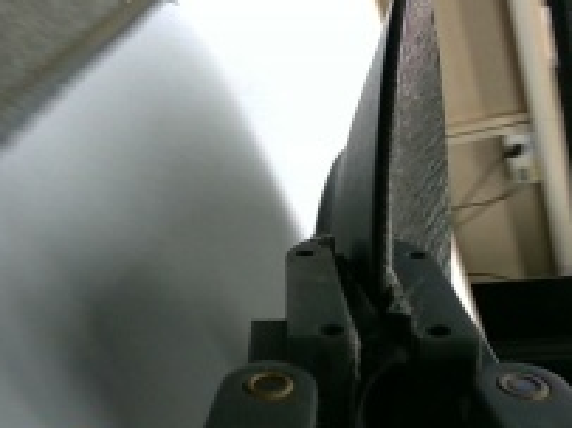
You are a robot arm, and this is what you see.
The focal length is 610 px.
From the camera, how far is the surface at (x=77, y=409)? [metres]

Approximately 0.151 metres.

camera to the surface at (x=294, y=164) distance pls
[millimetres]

Approximately 305 millimetres.

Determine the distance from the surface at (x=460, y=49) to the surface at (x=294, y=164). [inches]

Approximately 38.1 inches.

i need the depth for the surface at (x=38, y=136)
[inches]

Approximately 5.9 inches.

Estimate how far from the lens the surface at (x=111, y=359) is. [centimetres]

Approximately 16.5 centimetres.

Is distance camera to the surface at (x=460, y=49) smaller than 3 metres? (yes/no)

Yes.

